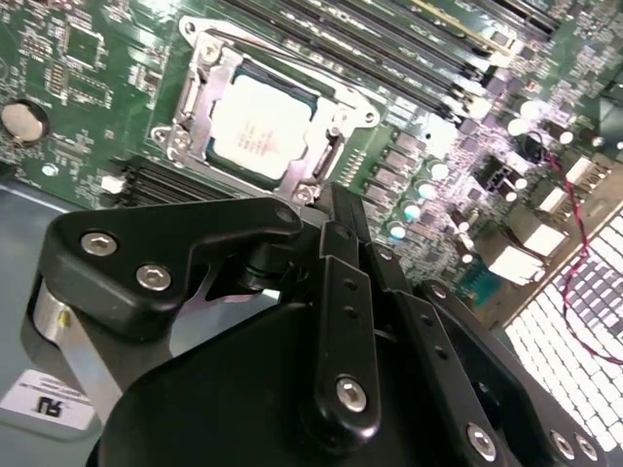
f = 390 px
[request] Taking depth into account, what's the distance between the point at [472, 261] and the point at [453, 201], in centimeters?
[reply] 4.4 centimeters
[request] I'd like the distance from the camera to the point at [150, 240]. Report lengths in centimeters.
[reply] 8.1 centimeters
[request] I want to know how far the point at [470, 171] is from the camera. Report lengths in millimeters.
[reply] 207 millimeters
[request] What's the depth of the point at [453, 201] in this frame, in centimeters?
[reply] 21.7 centimeters
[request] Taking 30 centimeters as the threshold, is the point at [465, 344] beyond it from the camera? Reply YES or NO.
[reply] NO
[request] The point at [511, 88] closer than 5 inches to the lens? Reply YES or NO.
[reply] NO
